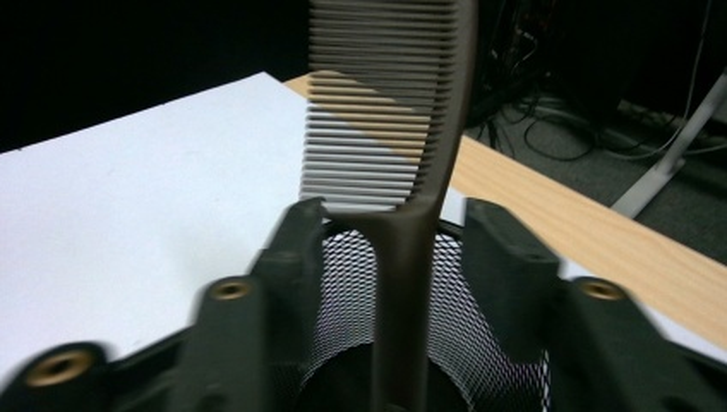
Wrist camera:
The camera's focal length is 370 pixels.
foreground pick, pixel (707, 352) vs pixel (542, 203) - Pixel (707, 352).
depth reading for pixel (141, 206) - 27.7 cm.
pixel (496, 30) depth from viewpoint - 141.9 cm.
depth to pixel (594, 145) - 148.0 cm.
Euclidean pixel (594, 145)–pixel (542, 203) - 142.5 cm.
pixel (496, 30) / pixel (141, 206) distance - 148.8 cm.
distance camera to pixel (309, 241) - 8.0 cm.
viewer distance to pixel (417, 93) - 9.5 cm.
